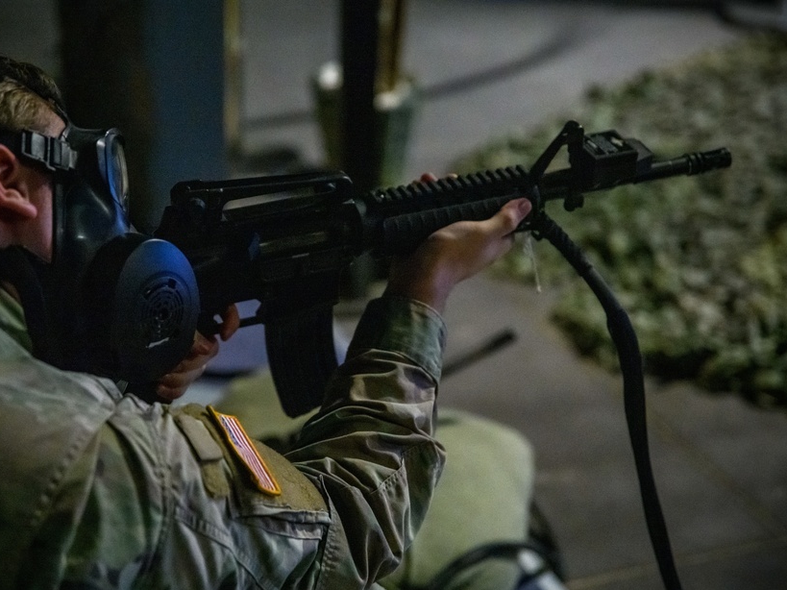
Prompt: Of the rifle at <381, 222> and the gas mask eye lens at <114, 166>, which lies nearer to the camera?
Response: The gas mask eye lens

Prompt: Estimate the distance that separates the rifle at <381, 222> and the american flag patch at <247, 453>. I need it in feet. Roughly is fine.
Response: Roughly 1 foot

